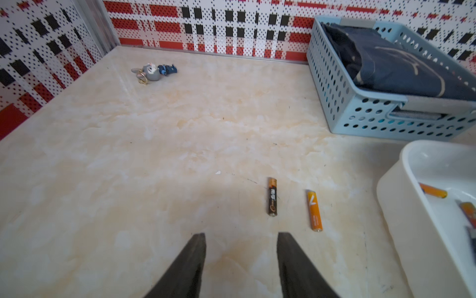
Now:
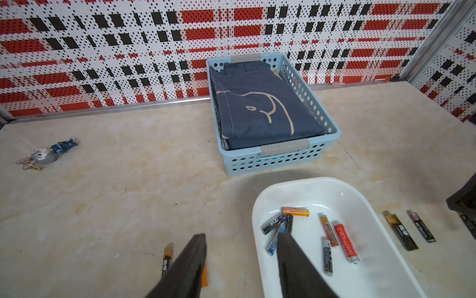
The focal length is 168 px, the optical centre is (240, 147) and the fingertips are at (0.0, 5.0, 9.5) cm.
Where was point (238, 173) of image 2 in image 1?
[345, 132]
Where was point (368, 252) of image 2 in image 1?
out of view
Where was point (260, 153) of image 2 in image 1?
[404, 102]
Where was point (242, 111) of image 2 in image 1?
[383, 55]
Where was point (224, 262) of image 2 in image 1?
[337, 214]
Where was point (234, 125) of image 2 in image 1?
[375, 64]
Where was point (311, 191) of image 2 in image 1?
[457, 168]
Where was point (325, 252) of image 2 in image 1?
[474, 243]
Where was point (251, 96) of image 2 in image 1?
[382, 49]
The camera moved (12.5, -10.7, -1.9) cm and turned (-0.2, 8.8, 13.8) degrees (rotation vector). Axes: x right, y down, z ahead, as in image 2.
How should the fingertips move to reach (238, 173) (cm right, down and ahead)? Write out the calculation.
Same point in image 1: (345, 132)
Lens distortion: small
With the camera's turn undone = (345, 132) rotated by (0.2, -8.8, -13.8) degrees = (306, 113)
Parallax in x = 306 - 238 = 68 px
Pixels from centre = 306 - 240 = 66 px
Depth = (focal length × move right - pixels from centre × move ahead) / parallax = (168 × 12.5 - 66 × (-1.9)) / 68 = (2100 - (-125.4)) / 68 = 2225.4 / 68 = 32.7 cm
Right of the camera ≈ -0.3 cm
Down from the camera ≈ 4.7 cm
Offset = (right, down, depth) - fingertips = (-0.3, 4.7, 32.7) - (0.0, 5.0, 9.5) = (-0.3, -0.3, 23.2) cm
Is that point where the fingertips would close? no
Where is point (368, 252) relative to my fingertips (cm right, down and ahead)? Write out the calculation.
Same point in image 1: out of view, so can't triangulate
Depth by eye ≈ 23.0 cm
Right of the camera ≈ 17.6 cm
Down from the camera ≈ 13.6 cm
Offset = (right, down, depth) - fingertips = (17.6, 13.6, 23.0) - (0.0, 5.0, 9.5) = (17.6, 8.6, 13.5) cm
Is that point where the fingertips would close? no
